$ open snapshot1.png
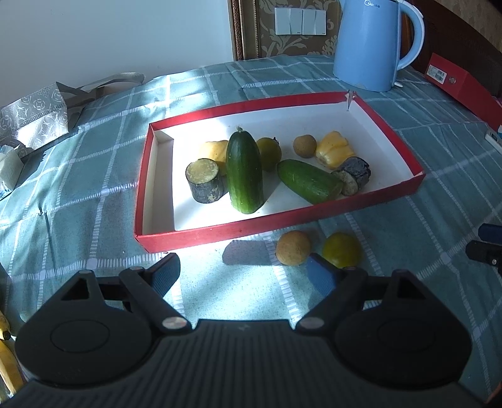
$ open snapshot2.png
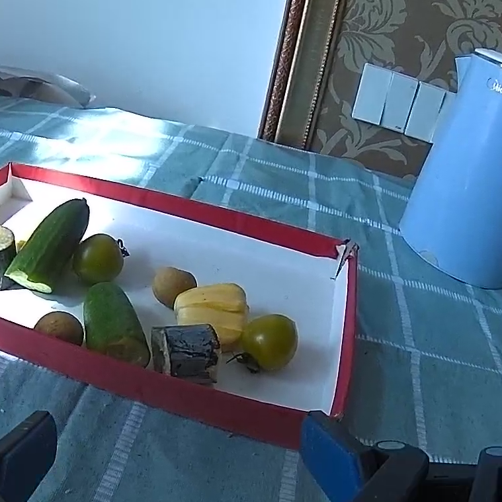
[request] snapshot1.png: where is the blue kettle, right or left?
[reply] Right
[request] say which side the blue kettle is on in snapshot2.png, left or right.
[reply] Right
